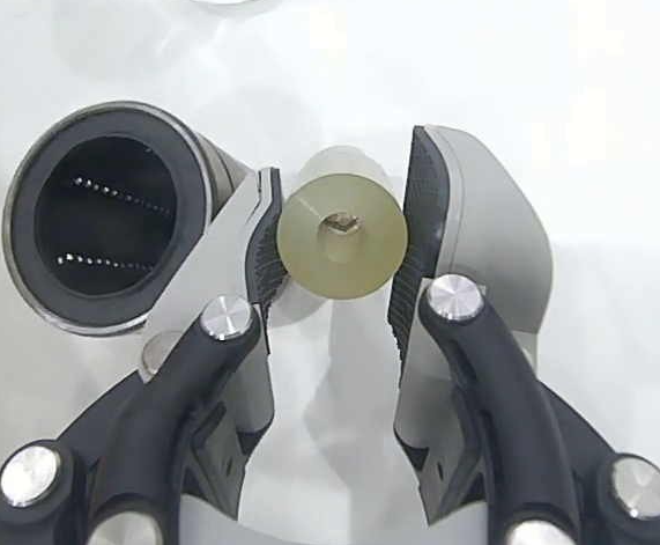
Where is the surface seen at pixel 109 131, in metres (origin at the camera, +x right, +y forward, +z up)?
(-0.049, 0.123, 0.029)

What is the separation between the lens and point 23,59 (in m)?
0.216

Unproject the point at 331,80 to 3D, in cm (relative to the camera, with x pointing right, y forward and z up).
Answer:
(0.0, 18.8, 6.2)

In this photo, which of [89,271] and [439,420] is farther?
[89,271]

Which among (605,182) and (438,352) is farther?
(605,182)

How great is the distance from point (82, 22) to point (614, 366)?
0.221 metres

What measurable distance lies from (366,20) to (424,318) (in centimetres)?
13.6

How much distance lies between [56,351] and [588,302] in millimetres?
175

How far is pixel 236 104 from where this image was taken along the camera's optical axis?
0.195 metres

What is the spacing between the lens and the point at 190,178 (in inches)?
4.72

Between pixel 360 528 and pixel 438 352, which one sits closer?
pixel 438 352

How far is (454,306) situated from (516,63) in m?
0.123

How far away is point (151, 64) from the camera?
20.3 cm

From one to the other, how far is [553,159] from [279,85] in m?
0.095

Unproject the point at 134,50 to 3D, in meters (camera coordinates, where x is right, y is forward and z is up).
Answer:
(-0.076, 0.205, 0.080)

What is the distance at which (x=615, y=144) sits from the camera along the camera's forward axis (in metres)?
0.169

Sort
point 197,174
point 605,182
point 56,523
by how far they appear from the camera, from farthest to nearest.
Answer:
point 605,182 → point 197,174 → point 56,523

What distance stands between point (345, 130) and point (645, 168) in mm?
94

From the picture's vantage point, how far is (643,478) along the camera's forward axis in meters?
0.078

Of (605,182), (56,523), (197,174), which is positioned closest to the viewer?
(56,523)

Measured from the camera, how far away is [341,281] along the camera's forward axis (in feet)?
0.316

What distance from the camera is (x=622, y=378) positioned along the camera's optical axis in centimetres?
16.8

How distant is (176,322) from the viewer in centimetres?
9.2
